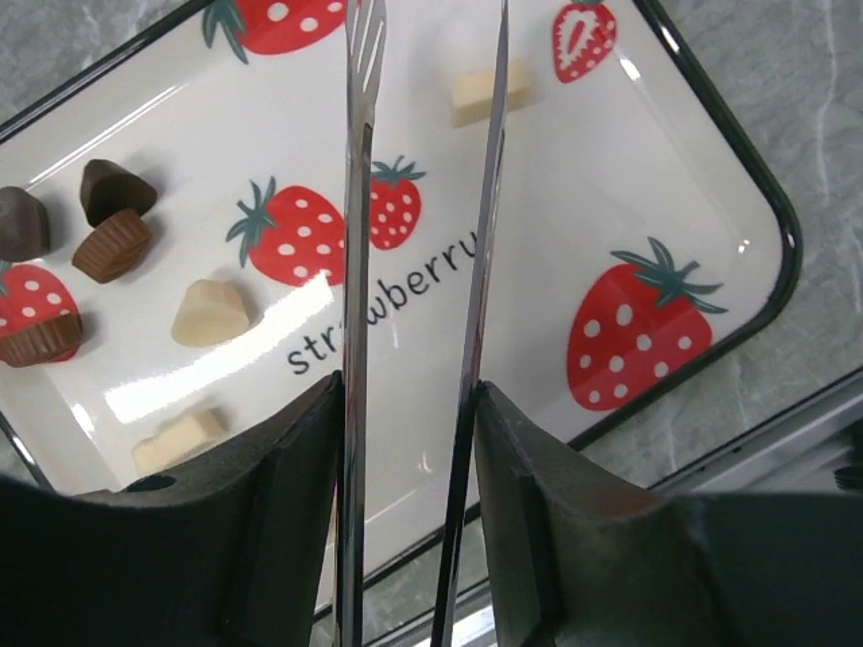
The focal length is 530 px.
> Determine the length of the dark brown chocolate at (109, 252). Give it in meters.
0.033 m
> Estimate the camera's range to the dark brown chocolate at (109, 252). Give it in meters.
0.230 m
> How far do you reckon the white strawberry tray at (627, 188) is from the dark brown chocolate at (109, 252)? Give it in meters.
0.237 m
